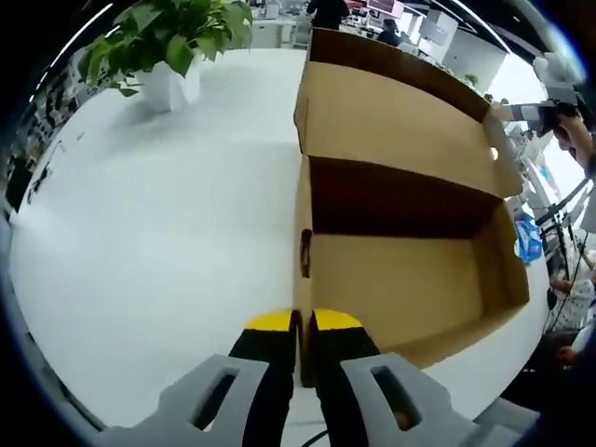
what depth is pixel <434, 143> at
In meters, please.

Approximately 0.151 m.

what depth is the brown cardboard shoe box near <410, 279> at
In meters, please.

Approximately 0.186 m.

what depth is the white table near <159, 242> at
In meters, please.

Approximately 0.181 m.

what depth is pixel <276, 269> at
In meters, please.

Approximately 0.189 m.

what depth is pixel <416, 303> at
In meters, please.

Approximately 0.175 m.

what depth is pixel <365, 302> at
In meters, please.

Approximately 0.171 m.

